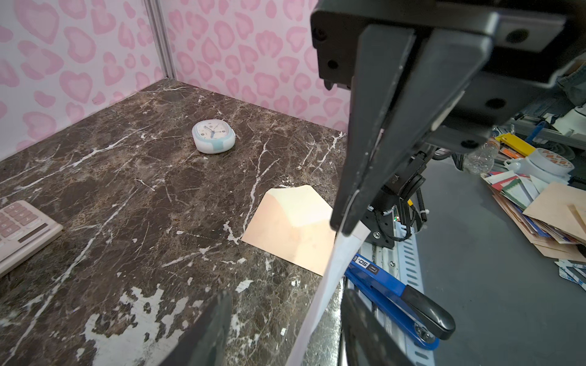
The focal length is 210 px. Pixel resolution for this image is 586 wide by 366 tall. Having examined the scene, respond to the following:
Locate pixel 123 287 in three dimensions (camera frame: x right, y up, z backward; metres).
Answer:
(-0.234, -0.142, -0.296)

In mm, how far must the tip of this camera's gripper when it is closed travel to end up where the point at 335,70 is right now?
119

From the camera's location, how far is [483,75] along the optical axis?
89 millimetres

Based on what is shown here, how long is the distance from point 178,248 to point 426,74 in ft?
1.249

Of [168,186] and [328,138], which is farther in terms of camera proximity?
[328,138]

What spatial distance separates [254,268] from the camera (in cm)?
34.0

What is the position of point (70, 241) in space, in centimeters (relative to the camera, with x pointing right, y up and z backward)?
(-34.4, -8.8, -32.8)

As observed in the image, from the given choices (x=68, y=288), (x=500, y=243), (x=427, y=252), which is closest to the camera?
(x=68, y=288)

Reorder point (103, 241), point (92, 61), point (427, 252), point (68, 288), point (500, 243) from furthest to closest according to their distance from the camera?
point (92, 61) → point (500, 243) → point (427, 252) → point (103, 241) → point (68, 288)

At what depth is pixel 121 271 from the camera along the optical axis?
309mm

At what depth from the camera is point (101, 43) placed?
1.795 ft

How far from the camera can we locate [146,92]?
0.648 metres

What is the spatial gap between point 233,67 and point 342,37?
2.322ft

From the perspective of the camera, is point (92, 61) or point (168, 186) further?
point (92, 61)

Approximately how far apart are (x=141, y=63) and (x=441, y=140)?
852mm

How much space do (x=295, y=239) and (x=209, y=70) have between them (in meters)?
0.659

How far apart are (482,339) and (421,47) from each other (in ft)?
1.439

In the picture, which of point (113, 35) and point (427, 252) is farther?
point (113, 35)

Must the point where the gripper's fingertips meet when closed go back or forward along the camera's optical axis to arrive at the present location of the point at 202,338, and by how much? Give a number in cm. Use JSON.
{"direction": "back", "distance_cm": 2.9}

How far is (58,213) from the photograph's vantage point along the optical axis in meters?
0.354

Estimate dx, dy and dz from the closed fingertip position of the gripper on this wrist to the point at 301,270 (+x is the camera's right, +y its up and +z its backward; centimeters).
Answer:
(2.8, -8.9, -25.4)

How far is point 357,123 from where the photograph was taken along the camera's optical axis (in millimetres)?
82

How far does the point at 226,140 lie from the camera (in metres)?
0.499

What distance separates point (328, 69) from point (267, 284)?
0.301m

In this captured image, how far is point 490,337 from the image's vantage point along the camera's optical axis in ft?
1.040

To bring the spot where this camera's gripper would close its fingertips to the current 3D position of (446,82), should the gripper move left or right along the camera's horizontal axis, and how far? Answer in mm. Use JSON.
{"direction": "right", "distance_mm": 58}

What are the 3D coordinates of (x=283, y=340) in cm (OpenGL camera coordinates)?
(-0.3, -20.3, -28.2)
